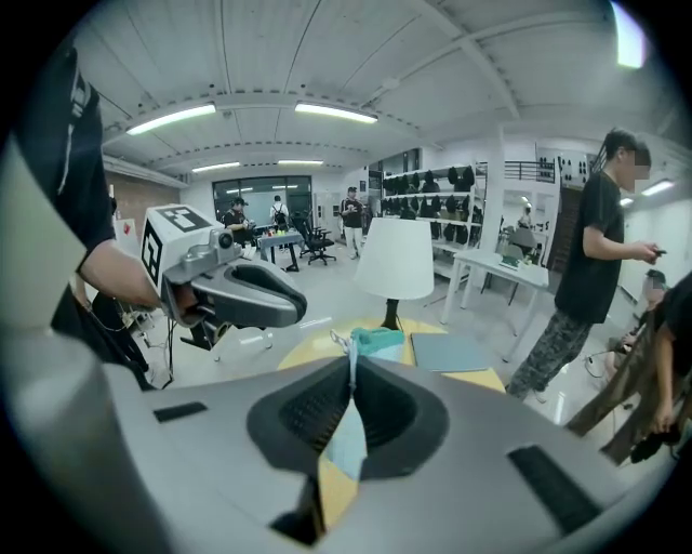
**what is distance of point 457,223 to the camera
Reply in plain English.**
In camera coordinates, point 457,223 has a depth of 2.06 m.

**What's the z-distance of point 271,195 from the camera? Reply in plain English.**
Along the camera's viewing axis, point 271,195 is 4.65 m out.

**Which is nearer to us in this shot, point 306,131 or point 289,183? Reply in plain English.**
Between point 289,183 and point 306,131, the nearer to the camera turns out to be point 306,131.

